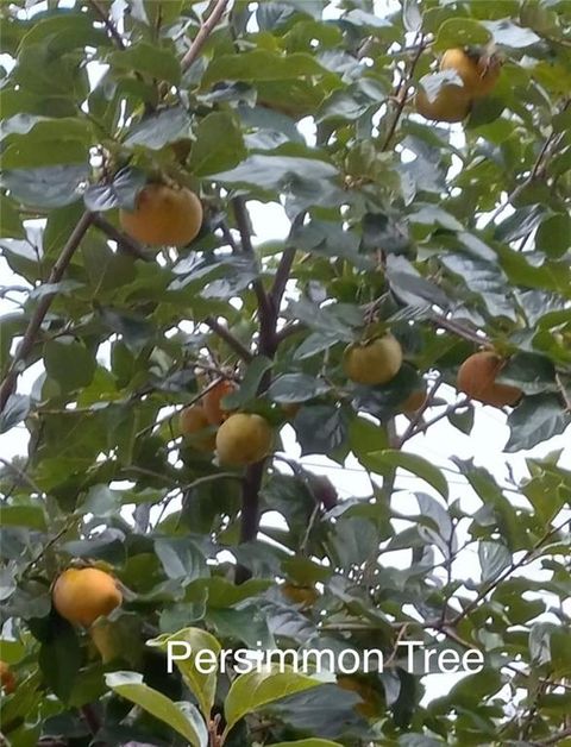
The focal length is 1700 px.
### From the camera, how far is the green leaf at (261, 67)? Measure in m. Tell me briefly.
The distance between the lens and the green leaf at (261, 67) is 1.46 m.

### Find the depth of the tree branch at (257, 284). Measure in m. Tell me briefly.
The estimated depth of the tree branch at (257, 284) from the camera is 1.66 m.

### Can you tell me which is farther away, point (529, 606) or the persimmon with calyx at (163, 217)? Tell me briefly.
Depth comparison of point (529, 606) and the persimmon with calyx at (163, 217): the farther is point (529, 606).

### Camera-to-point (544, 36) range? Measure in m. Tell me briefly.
From the viewpoint of this photo, point (544, 36) is 1.61 m away.

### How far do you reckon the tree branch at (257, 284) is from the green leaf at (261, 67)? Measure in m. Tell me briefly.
distance from the tree branch at (257, 284) to the green leaf at (261, 67) is roughly 0.26 m

